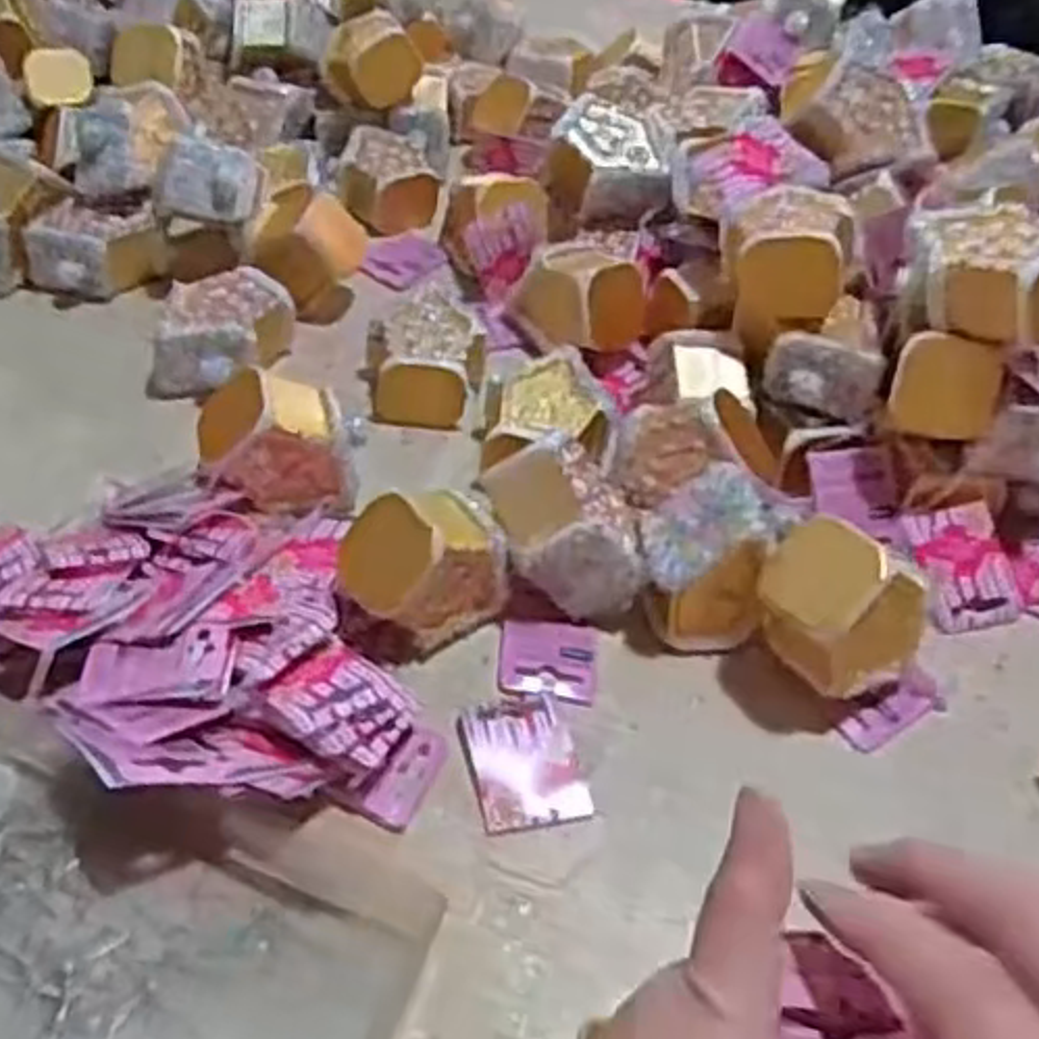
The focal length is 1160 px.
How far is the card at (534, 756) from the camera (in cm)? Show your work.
Endpoints: (502, 698), (540, 829)
Real size ≈ 5.9 cm
Size in pixels = √((540 − 502)² + (829 − 698)²) = 136 px
Distance from the camera = focal length × real size / size in pixels = 1160 × 5.9 / 136 = 50.3 cm
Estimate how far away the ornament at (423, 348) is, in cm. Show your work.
Endpoints: (429, 282), (429, 430)
Real size ≈ 8.7 cm
Size in pixels = 430 − 282 = 148 px
Distance from the camera = focal length × real size / size in pixels = 1160 × 8.7 / 148 = 68.2 cm
